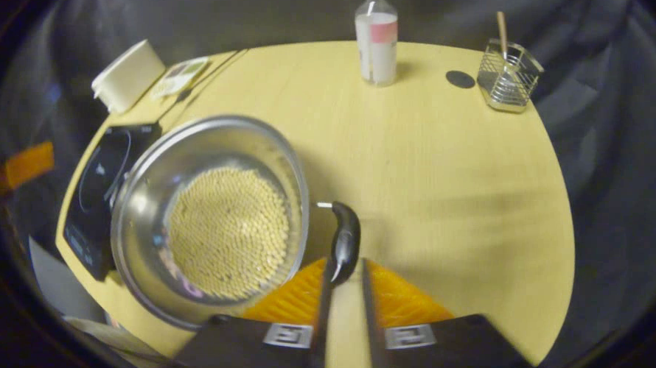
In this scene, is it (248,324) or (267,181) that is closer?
(248,324)

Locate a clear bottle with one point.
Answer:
(376, 38)

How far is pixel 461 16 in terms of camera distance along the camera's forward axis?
12.43 inches

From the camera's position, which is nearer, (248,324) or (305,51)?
(248,324)

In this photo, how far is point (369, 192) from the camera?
0.282m

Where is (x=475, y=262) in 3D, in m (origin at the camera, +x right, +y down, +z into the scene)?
(0.161, 0.105, 0.215)

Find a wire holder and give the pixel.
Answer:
(507, 75)

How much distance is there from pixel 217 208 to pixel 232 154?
83 mm

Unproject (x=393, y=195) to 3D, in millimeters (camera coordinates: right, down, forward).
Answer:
(79, 16, 274)

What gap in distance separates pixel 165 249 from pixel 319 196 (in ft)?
0.771

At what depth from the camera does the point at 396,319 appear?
79mm

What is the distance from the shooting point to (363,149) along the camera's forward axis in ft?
1.031

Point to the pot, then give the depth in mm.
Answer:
[209,218], 282 mm

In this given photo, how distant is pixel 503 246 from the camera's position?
0.704 ft

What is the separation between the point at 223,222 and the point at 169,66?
73.3cm

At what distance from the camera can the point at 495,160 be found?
0.877 feet

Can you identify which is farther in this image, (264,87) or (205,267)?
(264,87)

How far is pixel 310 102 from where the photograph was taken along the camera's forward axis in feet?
1.243

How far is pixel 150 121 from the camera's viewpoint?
458 mm

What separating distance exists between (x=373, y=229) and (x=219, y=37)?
66.3 cm
